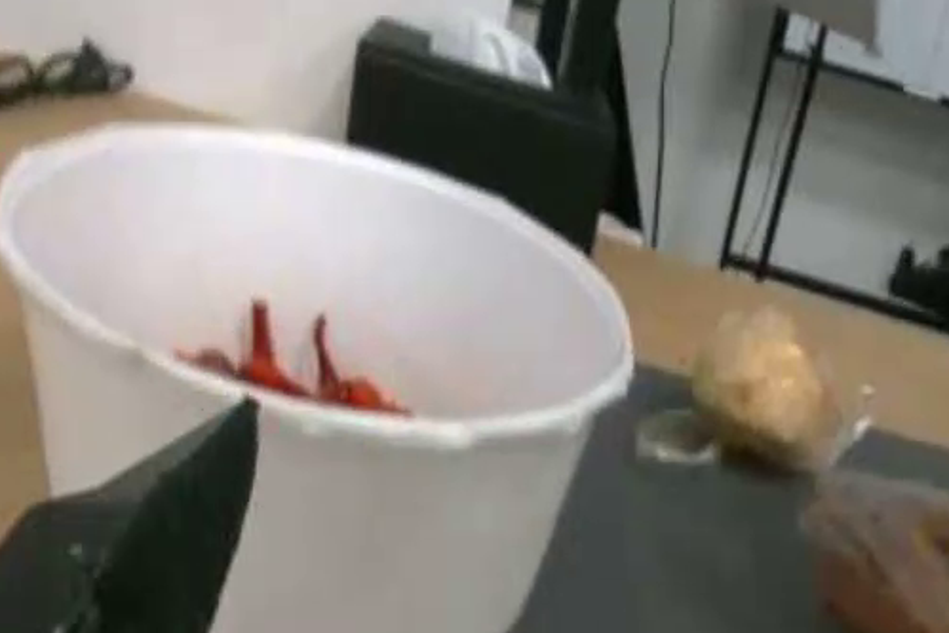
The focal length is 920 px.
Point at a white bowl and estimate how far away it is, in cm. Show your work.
Location: (396, 538)
Edge pixels: (26, 320), (560, 508)
Apparent size = √((560 − 26)² + (508 − 320)²) = 566 px
Physical size ≈ 17.4 cm
Depth = focal length × physical size ÷ apparent size = 920 × 17.4 ÷ 566 = 28.3 cm
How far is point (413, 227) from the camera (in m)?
0.446
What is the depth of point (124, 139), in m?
0.380
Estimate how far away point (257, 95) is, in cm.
81.1
